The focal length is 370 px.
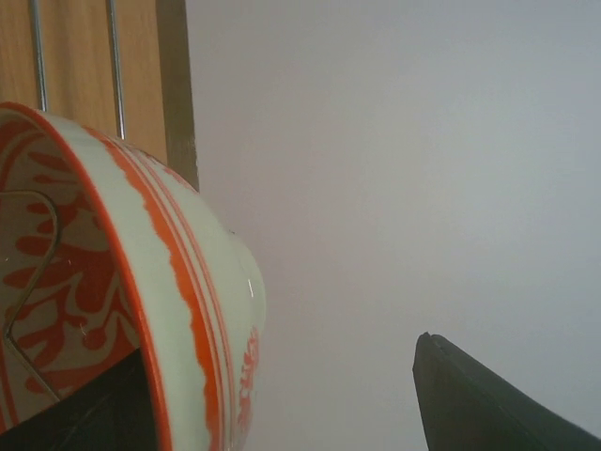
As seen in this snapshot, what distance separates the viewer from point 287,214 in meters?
0.512

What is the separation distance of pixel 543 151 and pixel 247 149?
15.02 inches

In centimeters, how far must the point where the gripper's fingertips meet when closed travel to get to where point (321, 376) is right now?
50.6

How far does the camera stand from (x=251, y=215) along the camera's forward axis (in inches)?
20.32

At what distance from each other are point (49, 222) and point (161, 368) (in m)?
0.098

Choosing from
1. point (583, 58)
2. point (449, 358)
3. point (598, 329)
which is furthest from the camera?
point (598, 329)

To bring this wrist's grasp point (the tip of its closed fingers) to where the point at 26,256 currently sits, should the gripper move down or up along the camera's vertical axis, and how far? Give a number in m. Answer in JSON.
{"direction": "up", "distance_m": 0.021}

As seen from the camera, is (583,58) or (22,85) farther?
(583,58)

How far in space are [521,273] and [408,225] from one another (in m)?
0.169

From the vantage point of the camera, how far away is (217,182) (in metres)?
0.511

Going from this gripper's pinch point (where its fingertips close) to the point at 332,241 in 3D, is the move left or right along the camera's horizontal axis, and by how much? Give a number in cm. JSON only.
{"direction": "right", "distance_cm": 4.8}

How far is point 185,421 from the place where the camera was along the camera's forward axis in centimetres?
6.4

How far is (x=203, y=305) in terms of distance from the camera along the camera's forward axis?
0.074 meters

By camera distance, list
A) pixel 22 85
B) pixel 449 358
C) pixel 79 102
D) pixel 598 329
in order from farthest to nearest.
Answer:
pixel 598 329, pixel 79 102, pixel 22 85, pixel 449 358

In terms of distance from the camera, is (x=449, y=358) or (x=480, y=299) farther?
(x=480, y=299)

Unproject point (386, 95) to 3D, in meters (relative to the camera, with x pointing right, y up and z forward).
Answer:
(0.113, 0.162, 0.470)

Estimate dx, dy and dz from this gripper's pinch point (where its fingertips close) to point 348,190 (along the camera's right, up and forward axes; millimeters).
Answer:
(68, 78, 403)

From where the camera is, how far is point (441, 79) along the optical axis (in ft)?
1.509

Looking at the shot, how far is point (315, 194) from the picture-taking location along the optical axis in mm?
503

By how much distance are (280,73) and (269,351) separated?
15.59 inches

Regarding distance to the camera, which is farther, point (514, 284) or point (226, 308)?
point (514, 284)

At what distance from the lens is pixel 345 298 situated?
53.0cm

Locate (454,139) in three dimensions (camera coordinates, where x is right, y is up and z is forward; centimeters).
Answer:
(20.1, 10.7, 47.3)

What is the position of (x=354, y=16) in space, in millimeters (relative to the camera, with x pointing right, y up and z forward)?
(70, 255, 454)

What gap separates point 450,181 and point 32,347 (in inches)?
18.54

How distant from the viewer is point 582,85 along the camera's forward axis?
1.453 ft

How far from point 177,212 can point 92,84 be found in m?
0.268
